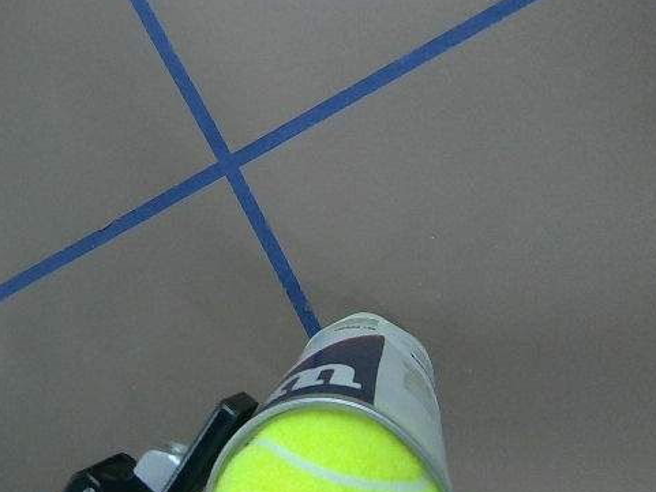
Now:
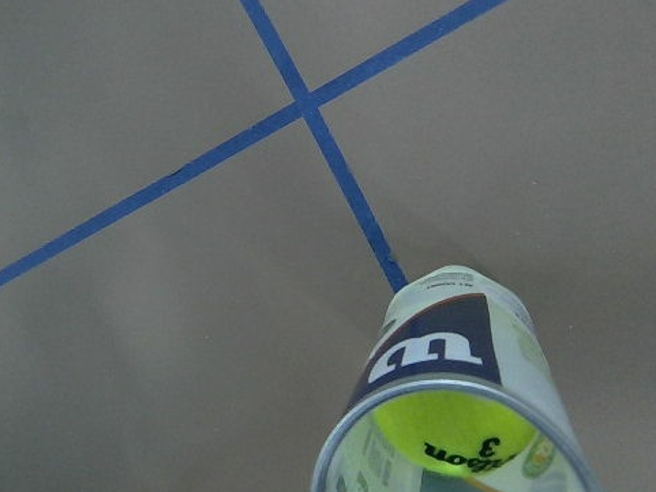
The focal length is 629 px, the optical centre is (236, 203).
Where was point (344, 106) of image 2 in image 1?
[262, 167]
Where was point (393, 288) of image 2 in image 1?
[308, 334]
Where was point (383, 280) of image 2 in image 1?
[300, 327]
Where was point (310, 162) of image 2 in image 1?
[232, 218]
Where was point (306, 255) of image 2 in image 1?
[228, 306]
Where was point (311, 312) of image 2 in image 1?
[234, 361]
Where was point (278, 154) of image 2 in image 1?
[203, 211]
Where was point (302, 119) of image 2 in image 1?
[224, 178]
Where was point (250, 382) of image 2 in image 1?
[176, 431]
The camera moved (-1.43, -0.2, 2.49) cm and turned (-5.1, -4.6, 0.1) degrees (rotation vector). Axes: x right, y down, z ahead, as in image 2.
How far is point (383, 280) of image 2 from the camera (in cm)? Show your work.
In image 1: (300, 327)
Lens distortion: small
With the camera's turn undone = (300, 327) rotated by (5.1, 4.6, -0.1) degrees = (351, 271)
Shift in x = 351 - 383 = -32 px
Pixels from centre = 351 - 236 = 115 px
Depth = (focal length * move right - pixels from centre * move ahead) / shift = (629 * (-1.43) - 115 * 2.49) / (-32) = (-899.47 - 286.35) / (-32) = -1185.82 / (-32) = 37.1 cm
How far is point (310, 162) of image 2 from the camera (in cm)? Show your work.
In image 1: (232, 218)
Lens distortion: small
With the camera's turn undone = (232, 218) rotated by (5.1, 4.6, -0.1) degrees = (283, 162)
Shift in x = 283 - 310 = -27 px
Pixels from centre = 283 - 236 = 47 px
Depth = (focal length * move right - pixels from centre * move ahead) / shift = (629 * (-1.43) - 47 * 2.49) / (-27) = (-899.47 - 117.03) / (-27) = -1016.5 / (-27) = 37.6 cm
